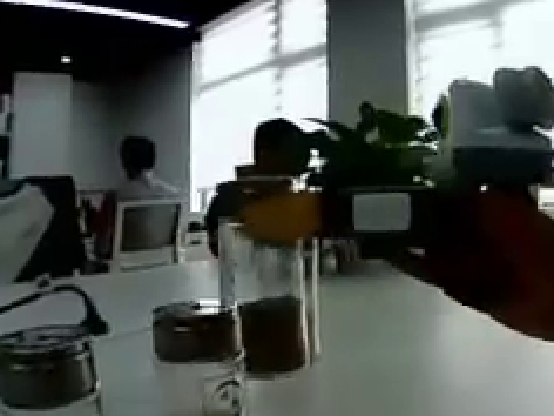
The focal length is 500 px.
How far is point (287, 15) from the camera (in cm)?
338.2
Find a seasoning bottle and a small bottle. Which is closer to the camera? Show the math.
Seasoning bottle: pixel (200, 351), depth ≈ 21.6 cm
Small bottle: pixel (48, 396), depth ≈ 15.5 cm
Depths: 15.5 < 21.6
Closer: small bottle
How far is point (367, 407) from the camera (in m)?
0.328
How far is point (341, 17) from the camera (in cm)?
298.5
